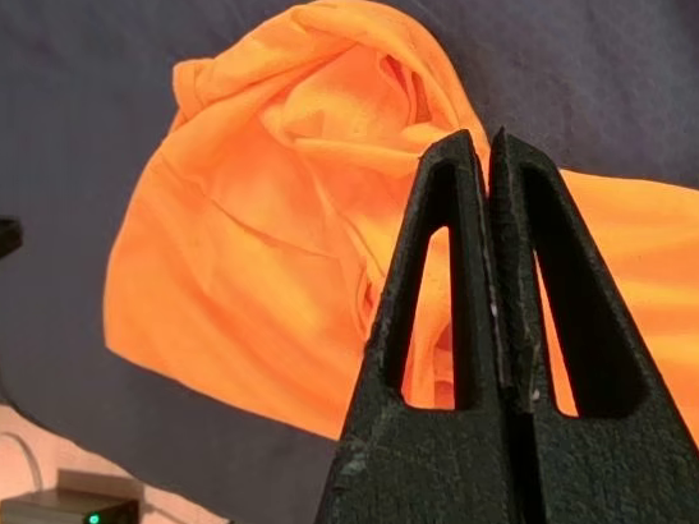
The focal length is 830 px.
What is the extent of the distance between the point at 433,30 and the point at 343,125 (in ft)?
0.201

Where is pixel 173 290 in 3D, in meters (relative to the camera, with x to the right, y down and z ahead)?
(-0.086, 0.013, 0.418)

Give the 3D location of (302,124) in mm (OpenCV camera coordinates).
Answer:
(-21, -62, 369)

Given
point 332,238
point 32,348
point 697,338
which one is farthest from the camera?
point 32,348

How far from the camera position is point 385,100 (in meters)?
0.352

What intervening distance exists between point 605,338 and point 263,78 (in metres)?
0.321

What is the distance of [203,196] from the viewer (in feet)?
1.352

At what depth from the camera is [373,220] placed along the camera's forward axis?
338 millimetres

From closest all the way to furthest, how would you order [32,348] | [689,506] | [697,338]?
[689,506] → [697,338] → [32,348]

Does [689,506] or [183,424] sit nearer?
[689,506]

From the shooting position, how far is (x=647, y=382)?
85 millimetres

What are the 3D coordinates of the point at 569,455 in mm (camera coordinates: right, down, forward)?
(21, 18, 78)

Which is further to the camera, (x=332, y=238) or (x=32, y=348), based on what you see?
(x=32, y=348)

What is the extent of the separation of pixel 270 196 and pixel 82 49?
0.188 m

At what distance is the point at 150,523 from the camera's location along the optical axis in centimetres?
135.3

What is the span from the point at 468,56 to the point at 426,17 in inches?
1.20

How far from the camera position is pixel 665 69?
30.0cm

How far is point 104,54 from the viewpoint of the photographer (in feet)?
1.582

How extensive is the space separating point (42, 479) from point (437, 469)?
1.606 m

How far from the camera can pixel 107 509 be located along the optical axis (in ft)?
4.468

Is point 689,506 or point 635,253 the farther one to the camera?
point 635,253

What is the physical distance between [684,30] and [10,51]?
42.1 centimetres

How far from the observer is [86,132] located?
0.486m
